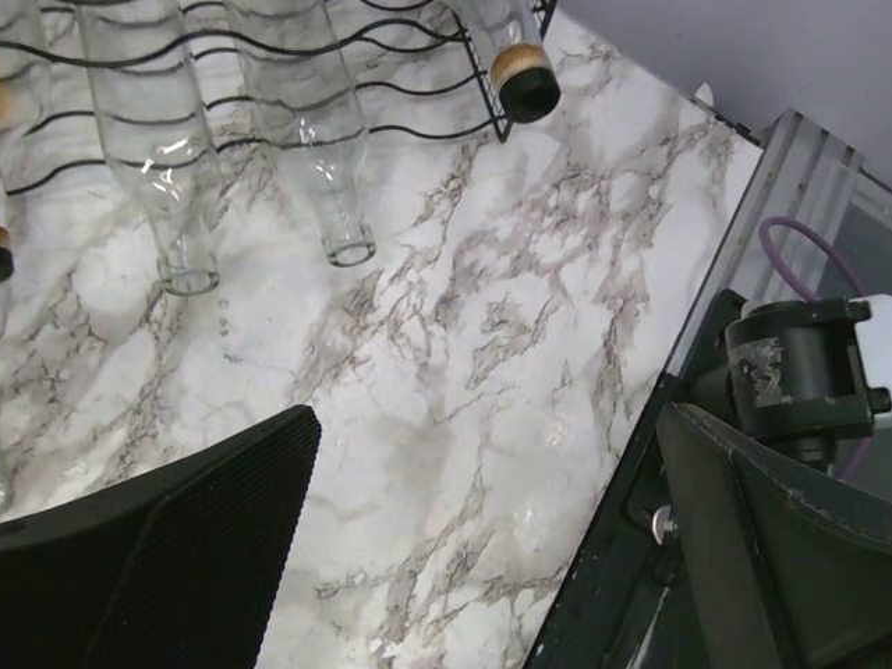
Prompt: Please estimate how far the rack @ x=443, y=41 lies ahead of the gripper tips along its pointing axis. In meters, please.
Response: 0.411 meters

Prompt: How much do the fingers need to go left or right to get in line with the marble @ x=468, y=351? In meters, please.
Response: 0.024 meters to the left

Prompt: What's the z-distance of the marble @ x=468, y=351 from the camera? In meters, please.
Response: 0.409 meters

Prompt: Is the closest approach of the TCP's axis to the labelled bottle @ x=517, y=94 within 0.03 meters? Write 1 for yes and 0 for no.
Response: 1

